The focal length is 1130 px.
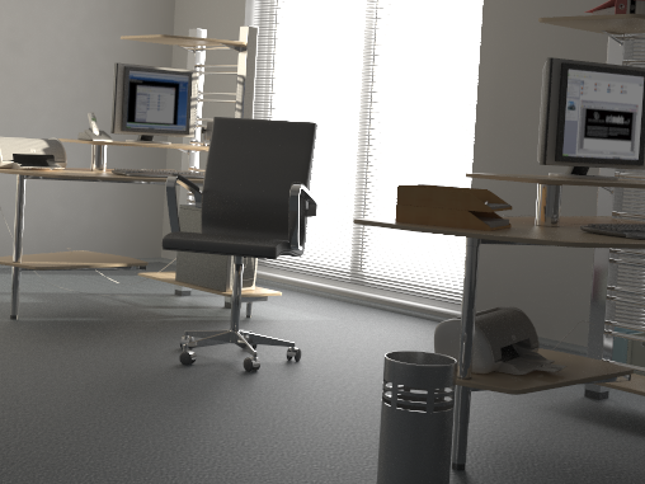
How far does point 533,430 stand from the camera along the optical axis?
4053 mm

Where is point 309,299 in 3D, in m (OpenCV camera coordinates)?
(-0.08, 0.34, 6.81)

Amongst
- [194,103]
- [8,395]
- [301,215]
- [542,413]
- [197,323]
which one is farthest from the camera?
[194,103]

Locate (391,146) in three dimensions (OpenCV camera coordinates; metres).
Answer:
(0.41, -0.56, 6.62)

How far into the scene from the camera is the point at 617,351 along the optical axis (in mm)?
5110

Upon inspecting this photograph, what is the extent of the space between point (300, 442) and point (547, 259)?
249 centimetres

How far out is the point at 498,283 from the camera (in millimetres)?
6007

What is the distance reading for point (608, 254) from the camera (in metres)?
4.54

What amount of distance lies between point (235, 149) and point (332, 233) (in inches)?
78.4

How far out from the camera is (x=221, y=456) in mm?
3459

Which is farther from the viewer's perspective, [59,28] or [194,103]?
[59,28]

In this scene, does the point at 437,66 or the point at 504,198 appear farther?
the point at 437,66

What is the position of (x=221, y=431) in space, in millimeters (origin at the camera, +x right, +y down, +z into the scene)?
(-334, 621, 3745)

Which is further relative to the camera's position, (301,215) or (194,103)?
(194,103)

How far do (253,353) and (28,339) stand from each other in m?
1.08

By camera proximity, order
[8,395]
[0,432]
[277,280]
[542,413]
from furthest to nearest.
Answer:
[277,280] → [542,413] → [8,395] → [0,432]

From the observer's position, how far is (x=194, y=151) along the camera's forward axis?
6.54m

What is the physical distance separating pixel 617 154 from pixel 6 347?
8.68 feet

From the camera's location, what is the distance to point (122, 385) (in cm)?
428

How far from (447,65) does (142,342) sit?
2390 millimetres

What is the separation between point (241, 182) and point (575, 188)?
1.73m

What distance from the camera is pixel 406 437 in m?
3.21

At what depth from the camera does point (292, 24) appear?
739cm
